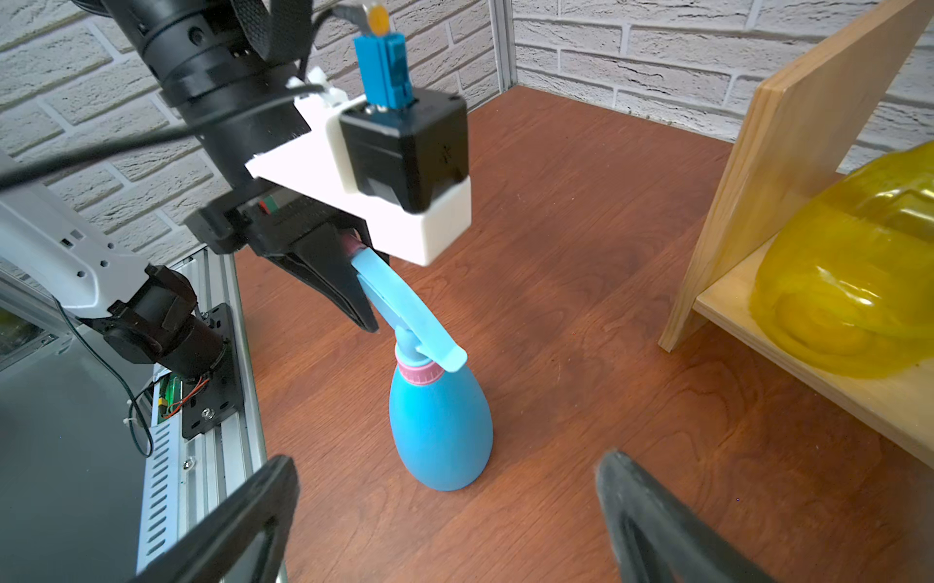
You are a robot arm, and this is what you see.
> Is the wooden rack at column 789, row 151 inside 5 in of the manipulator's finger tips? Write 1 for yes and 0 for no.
0
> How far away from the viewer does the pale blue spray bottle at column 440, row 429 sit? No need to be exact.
9 in
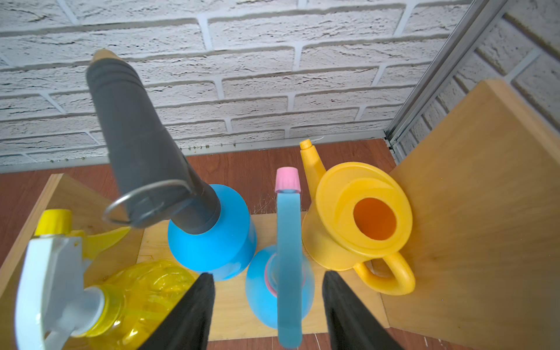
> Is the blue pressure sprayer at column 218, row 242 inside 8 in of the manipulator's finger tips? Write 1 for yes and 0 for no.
1
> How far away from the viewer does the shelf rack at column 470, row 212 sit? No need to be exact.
5 in
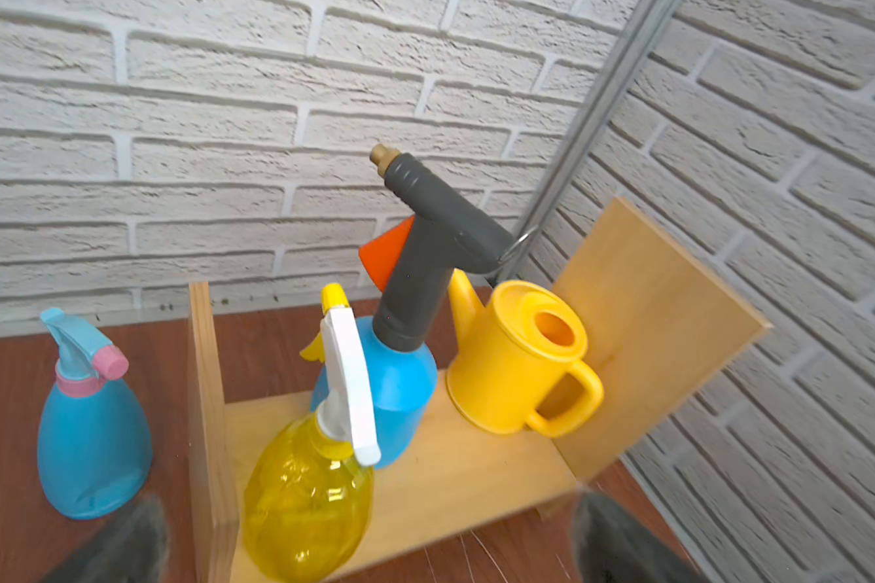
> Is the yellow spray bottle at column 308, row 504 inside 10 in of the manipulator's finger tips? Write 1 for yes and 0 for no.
1
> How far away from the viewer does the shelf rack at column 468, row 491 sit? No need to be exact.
16 in
